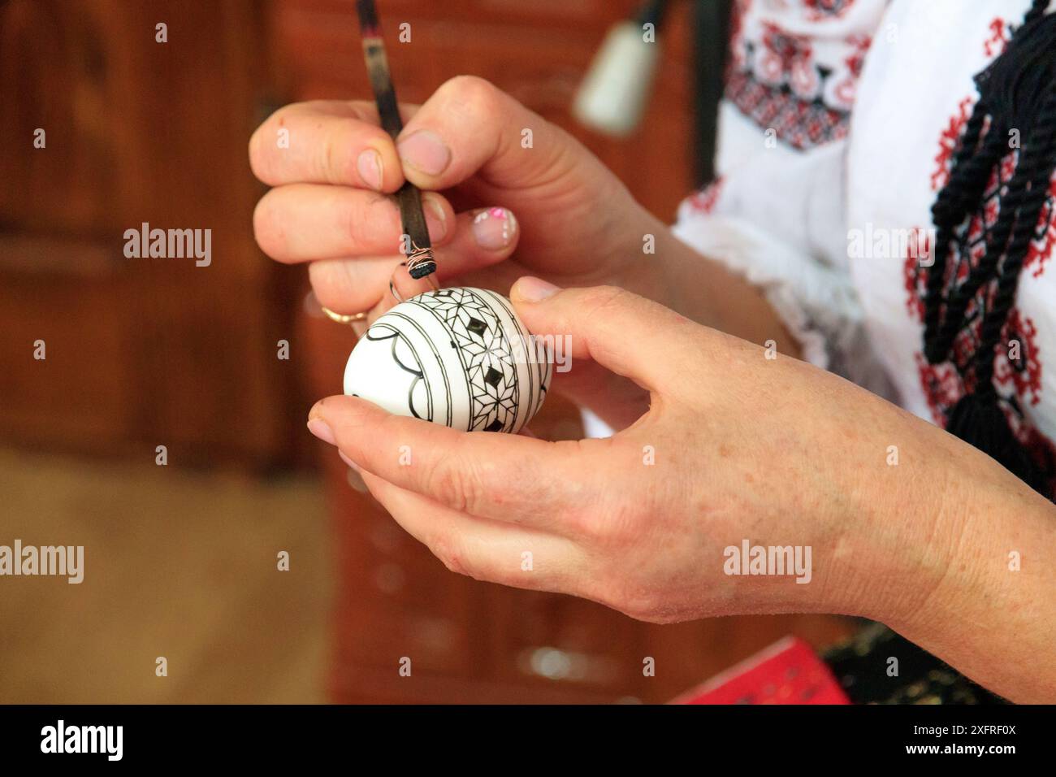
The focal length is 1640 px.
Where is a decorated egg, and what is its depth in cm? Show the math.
Location: (452, 362)
Edge pixels: (352, 352), (551, 371)
Apparent span = √((551 - 352)² + (371 - 352)²) = 200 px
Real span ≈ 5.4 cm
Depth = focal length × real span / apparent span = 1640 × 5.4 / 200 = 44.3 cm
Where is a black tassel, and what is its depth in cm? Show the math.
Location: (993, 436)
Edge pixels: (959, 401), (1049, 495)
Apparent span = √((1049 - 959)² + (495 - 401)²) = 130 px
Real span ≈ 3.8 cm
Depth = focal length × real span / apparent span = 1640 × 3.8 / 130 = 47.9 cm
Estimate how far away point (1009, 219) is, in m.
0.47
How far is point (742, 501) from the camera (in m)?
0.41
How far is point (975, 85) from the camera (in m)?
0.48
